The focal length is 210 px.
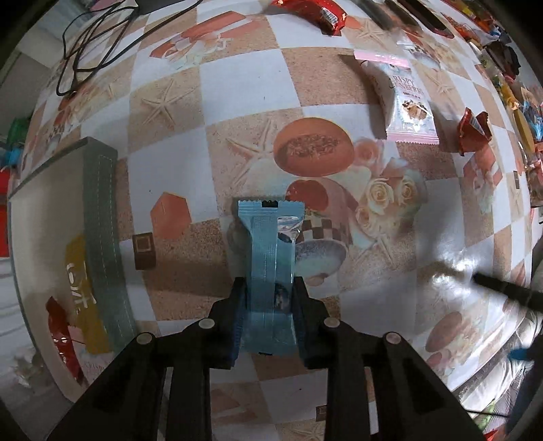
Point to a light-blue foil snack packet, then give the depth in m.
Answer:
(269, 257), 0.111 m

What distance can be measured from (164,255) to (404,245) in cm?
16.5

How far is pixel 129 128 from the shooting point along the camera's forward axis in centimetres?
12.4

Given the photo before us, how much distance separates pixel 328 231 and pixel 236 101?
106mm

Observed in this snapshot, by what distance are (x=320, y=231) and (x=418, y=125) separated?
109mm

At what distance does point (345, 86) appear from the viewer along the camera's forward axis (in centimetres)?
11.9

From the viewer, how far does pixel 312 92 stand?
0.120 m

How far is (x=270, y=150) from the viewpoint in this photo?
12.3 cm

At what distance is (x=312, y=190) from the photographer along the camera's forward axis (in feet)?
0.407

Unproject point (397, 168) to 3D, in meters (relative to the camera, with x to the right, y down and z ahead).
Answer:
(0.092, -0.044, 0.121)

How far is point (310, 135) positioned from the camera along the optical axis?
122 mm

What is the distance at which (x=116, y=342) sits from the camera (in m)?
0.101

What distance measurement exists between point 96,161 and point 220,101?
0.316ft

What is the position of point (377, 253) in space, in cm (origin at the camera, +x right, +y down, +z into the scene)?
(7.4, 1.5, 12.5)

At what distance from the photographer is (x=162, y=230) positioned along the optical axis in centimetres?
12.7

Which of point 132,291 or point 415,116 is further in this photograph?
point 132,291
